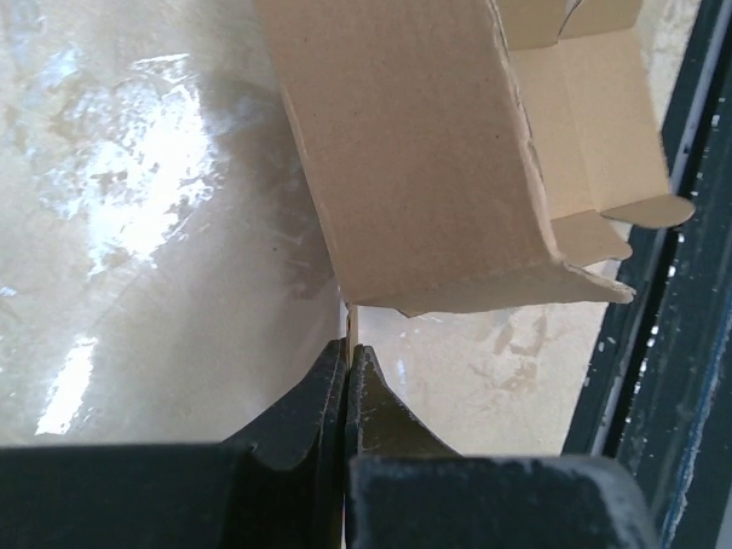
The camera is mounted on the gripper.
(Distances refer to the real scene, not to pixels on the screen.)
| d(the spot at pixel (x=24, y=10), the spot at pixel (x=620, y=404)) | 367 mm. |
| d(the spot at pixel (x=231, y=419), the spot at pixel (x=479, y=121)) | 179 mm. |
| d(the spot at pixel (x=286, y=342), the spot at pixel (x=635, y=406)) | 232 mm. |
